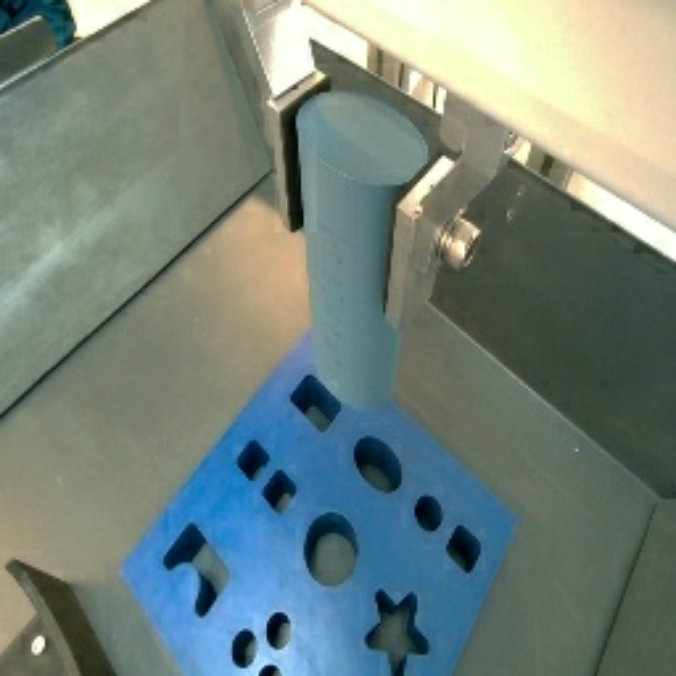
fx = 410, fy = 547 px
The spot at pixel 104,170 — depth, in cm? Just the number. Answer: 48.4
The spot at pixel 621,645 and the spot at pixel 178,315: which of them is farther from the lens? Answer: spot at pixel 178,315
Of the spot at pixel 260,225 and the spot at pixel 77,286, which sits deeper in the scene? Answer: spot at pixel 260,225
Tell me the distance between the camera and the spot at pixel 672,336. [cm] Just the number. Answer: 30.8
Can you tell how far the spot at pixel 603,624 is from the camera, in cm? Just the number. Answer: 34.3
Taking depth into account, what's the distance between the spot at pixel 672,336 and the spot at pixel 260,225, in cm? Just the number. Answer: 44.2
